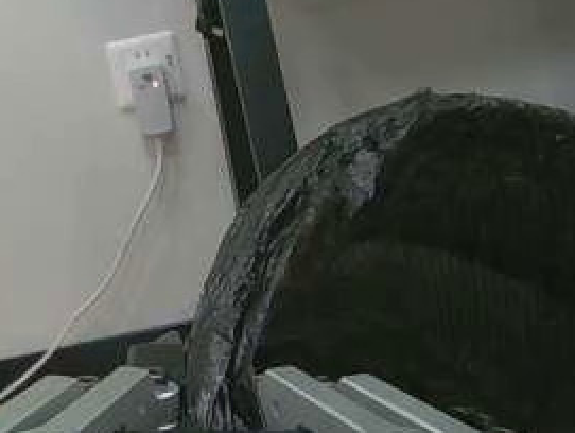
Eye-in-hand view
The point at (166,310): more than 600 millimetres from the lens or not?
Yes
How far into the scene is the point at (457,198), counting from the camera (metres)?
0.273 metres
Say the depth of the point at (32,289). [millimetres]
1042 millimetres
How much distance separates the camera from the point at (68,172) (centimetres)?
101.8 centimetres
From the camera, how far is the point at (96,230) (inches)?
41.0 inches
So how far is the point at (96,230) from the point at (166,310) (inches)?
5.5 inches
